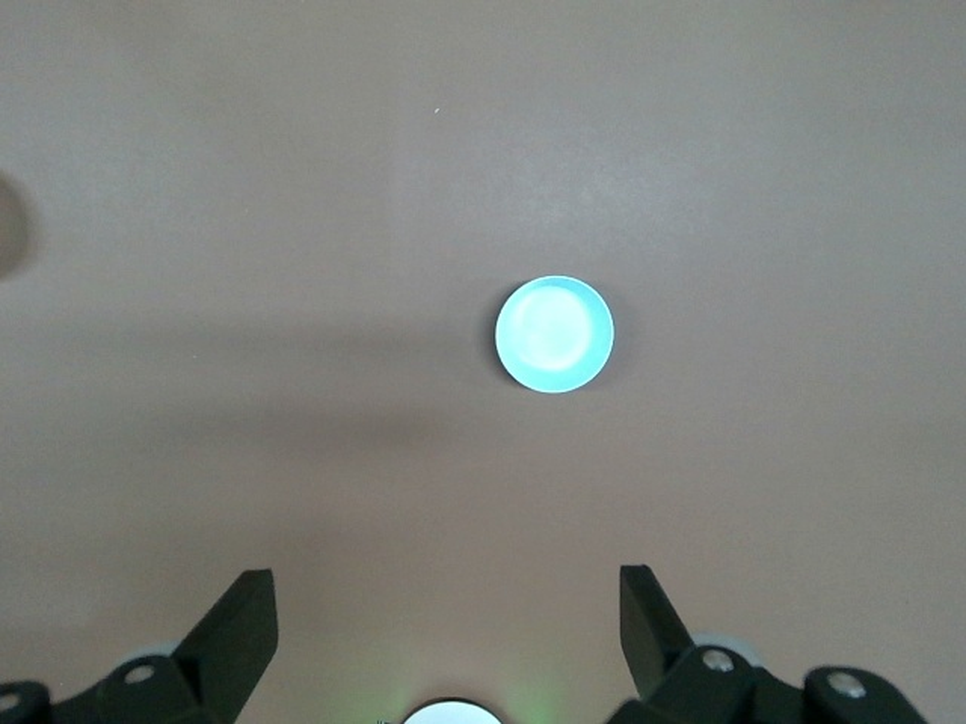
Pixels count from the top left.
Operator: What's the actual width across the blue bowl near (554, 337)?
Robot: approximately 12.5 centimeters
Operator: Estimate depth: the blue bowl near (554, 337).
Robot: approximately 63.8 centimeters
